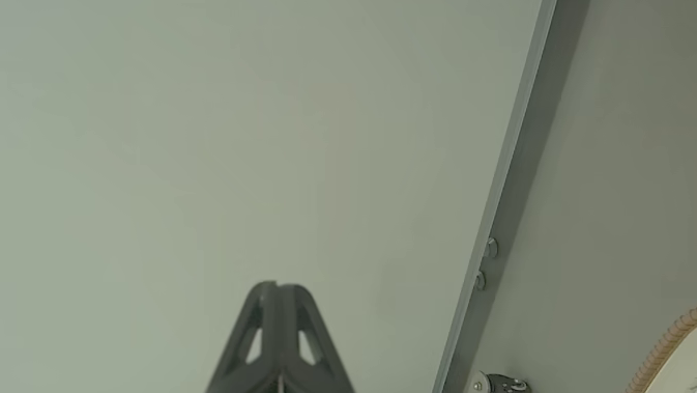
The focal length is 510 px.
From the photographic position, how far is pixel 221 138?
0.678 meters

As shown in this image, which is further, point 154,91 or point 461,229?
point 461,229

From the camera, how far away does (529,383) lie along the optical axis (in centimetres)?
83.3

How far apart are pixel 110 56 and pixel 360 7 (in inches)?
12.22

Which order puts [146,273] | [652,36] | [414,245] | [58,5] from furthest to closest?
[414,245]
[146,273]
[652,36]
[58,5]

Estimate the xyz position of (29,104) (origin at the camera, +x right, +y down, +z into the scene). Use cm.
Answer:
(-39.7, -11.9, 59.4)

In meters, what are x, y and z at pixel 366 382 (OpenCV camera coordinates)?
(0.034, 0.346, 0.936)

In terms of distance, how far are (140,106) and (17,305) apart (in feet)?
1.223

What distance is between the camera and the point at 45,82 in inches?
23.21

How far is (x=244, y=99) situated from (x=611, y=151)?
46.4 cm

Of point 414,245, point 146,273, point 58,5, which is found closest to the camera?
point 58,5

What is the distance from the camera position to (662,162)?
2.052ft

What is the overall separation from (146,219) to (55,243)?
0.451 ft

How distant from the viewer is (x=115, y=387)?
80.5 cm

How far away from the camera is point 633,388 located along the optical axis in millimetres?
448

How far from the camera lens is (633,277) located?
0.652 m

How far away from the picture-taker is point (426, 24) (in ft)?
2.240

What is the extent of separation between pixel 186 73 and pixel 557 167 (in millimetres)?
536

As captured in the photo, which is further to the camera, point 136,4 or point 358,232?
point 358,232

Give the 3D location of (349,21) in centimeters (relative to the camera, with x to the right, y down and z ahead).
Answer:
(-0.1, -21.3, 65.7)

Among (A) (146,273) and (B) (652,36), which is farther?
(A) (146,273)

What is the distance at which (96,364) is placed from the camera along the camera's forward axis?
775 millimetres

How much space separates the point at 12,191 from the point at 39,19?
0.228m
